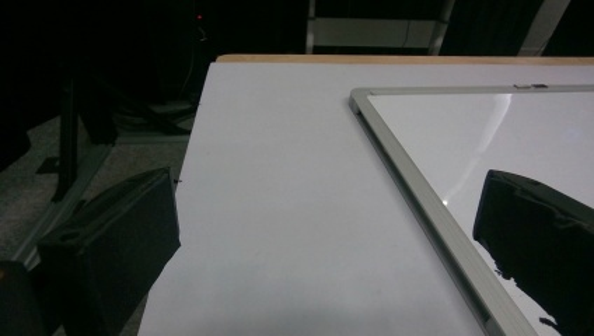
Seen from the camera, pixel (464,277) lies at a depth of 171mm.
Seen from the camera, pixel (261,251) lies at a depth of 189mm.
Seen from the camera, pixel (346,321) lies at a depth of 157mm.
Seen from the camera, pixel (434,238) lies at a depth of 194mm.
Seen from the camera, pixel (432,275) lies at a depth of 179mm.
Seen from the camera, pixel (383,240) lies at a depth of 198mm.
